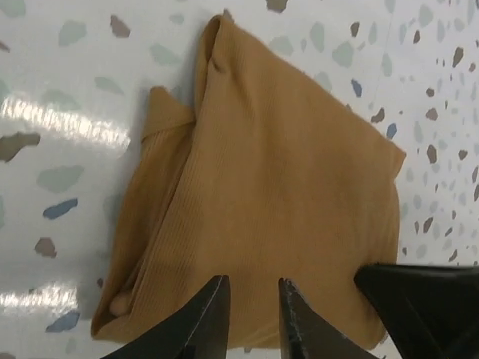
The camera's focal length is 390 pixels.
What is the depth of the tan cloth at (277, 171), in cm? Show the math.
True span: about 17.5 cm
Edge pixels: (233, 346), (302, 73)
Apparent span = sqrt((302 - 233)^2 + (346 - 73)^2) = 282 px
Depth = focal length * true span / apparent span = 390 * 17.5 / 282 = 24.2 cm
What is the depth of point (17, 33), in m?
0.166
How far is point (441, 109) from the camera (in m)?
0.380
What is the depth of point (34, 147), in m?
0.176
